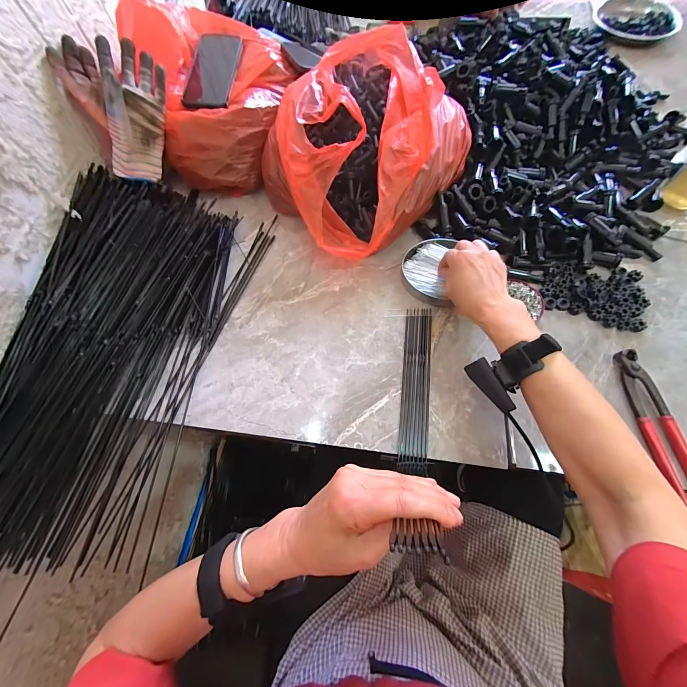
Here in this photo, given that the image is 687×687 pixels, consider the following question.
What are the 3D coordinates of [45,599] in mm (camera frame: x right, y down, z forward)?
(-497, 426, 494)

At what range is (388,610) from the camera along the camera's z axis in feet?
1.449

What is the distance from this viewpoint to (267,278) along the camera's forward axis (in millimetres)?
496

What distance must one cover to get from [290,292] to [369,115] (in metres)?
0.310

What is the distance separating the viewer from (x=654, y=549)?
21.1 cm

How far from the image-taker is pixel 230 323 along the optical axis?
0.465 metres

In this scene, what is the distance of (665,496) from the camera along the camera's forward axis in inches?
9.22

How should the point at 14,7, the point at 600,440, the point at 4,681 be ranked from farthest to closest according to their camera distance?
the point at 4,681
the point at 14,7
the point at 600,440

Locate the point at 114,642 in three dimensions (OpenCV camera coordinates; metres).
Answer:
(-0.196, 0.256, 0.255)

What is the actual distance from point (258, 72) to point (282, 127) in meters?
0.139

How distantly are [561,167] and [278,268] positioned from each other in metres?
0.546

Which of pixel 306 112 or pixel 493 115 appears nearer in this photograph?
pixel 306 112

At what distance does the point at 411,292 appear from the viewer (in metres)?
0.477

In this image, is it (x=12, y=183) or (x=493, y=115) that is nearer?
(x=12, y=183)

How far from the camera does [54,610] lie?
0.514m

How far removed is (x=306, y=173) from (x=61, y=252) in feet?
1.270

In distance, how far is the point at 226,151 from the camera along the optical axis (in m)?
0.500

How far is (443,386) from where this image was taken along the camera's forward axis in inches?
16.40

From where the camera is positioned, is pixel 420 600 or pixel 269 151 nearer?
pixel 420 600

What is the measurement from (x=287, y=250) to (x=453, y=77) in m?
0.431

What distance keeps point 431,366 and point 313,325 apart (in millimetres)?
187

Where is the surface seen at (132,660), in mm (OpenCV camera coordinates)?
(-174, 262, 245)

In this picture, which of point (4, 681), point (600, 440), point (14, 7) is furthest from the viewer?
point (4, 681)
